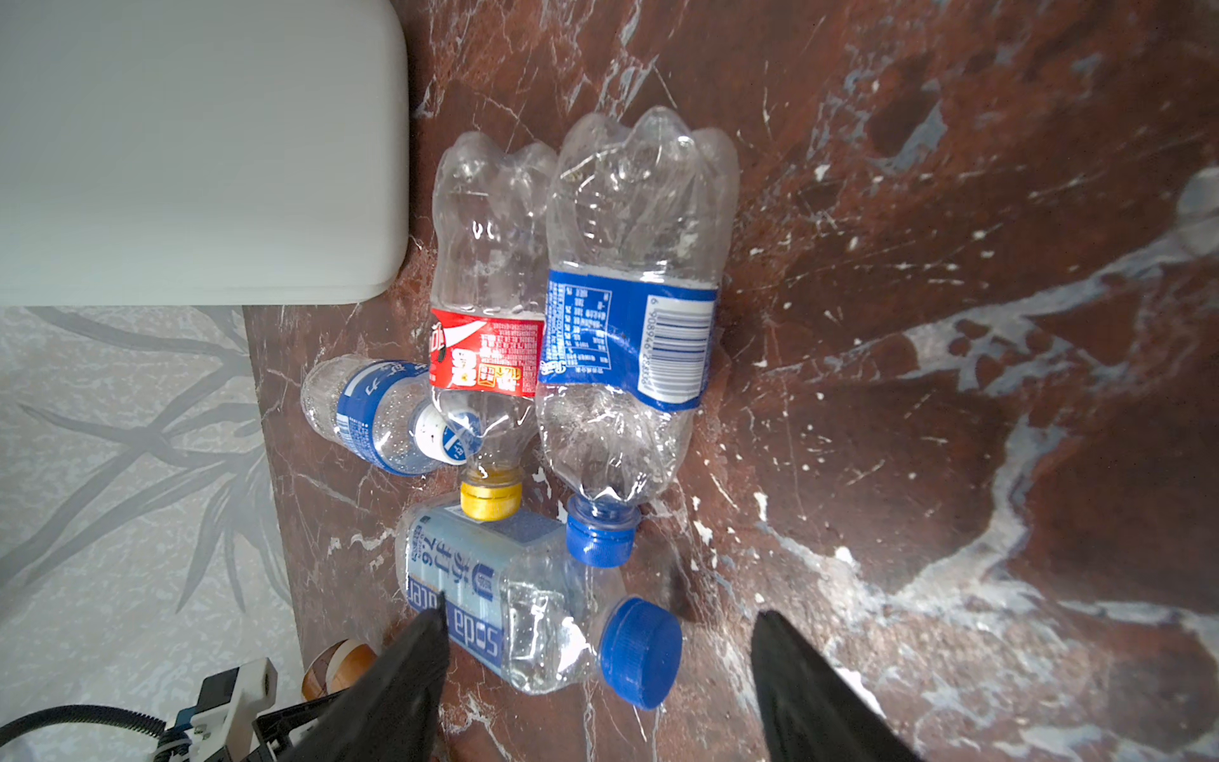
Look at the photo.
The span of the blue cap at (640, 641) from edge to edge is 3.2 cm.
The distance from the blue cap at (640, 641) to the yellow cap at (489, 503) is 8.9 cm.
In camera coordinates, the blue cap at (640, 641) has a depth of 15.6 cm.
